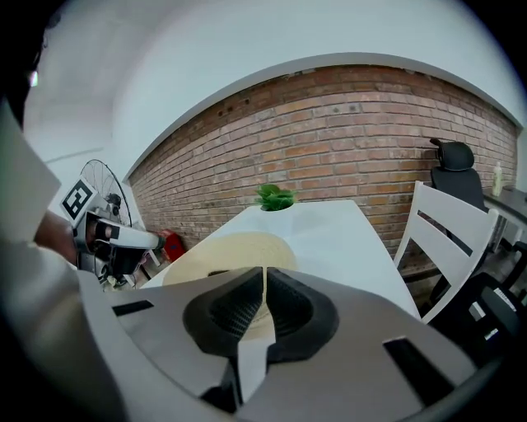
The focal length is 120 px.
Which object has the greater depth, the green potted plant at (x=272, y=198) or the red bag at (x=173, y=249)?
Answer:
red bag
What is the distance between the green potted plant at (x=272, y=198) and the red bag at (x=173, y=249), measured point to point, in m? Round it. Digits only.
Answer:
1.55
